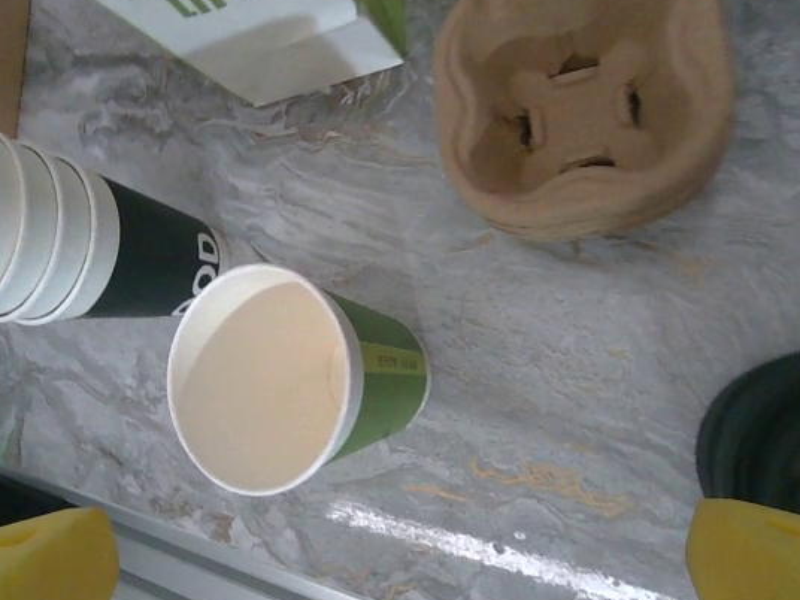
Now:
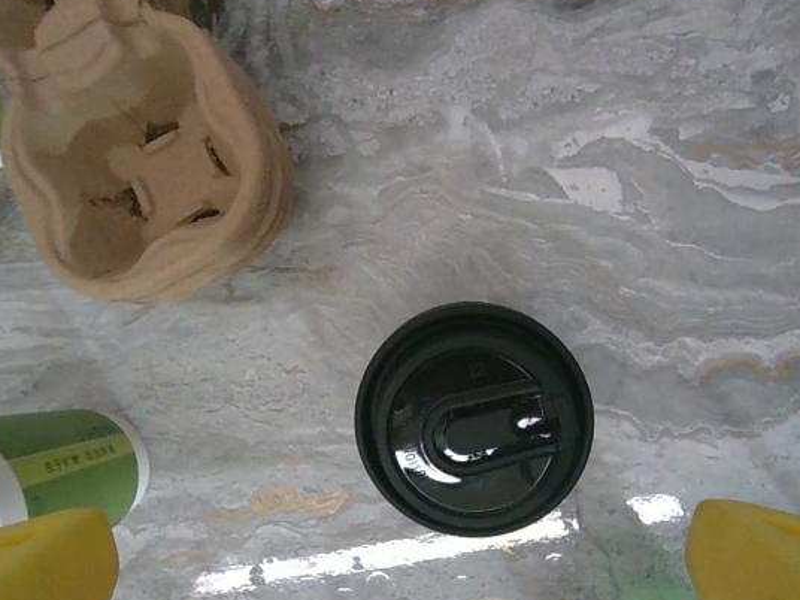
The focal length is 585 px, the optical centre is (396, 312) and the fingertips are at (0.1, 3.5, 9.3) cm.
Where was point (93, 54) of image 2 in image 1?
out of view
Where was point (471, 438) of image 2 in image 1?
out of view
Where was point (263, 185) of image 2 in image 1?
[716, 145]
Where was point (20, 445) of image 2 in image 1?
[363, 330]
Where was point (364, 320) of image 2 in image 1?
[723, 329]
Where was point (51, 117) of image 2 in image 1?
[488, 23]
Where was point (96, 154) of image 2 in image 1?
[503, 73]
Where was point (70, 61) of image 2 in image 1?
out of view
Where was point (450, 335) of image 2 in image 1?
out of view
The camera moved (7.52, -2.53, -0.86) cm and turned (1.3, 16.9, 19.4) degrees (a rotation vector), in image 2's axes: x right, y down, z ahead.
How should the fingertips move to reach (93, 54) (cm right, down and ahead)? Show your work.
In image 1: out of view, so can't triangulate
Estimated depth ~ 23.4 cm
Right of the camera ~ -12.3 cm
Down from the camera ~ -10.5 cm
From the fingertips = (right, down, depth) - fingertips = (-12.3, -10.5, 23.4) - (0.1, 3.5, 9.3) = (-12.4, -14.0, 14.1) cm
Between the fingers? no
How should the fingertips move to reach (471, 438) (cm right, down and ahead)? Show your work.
In image 1: out of view, so can't triangulate
Estimated depth ~ 20.6 cm
Right of the camera = (x - centre x) * depth / focal length = (471 - 396) * 20.6 / 585 = 2.6 cm
Down from the camera = (y - centre y) * depth / focal length = (438 - 312) * 20.6 / 585 = 4.4 cm
From the fingertips = (right, down, depth) - fingertips = (2.6, 4.4, 20.6) - (0.1, 3.5, 9.3) = (2.5, 0.9, 11.3) cm
Between the fingers? no
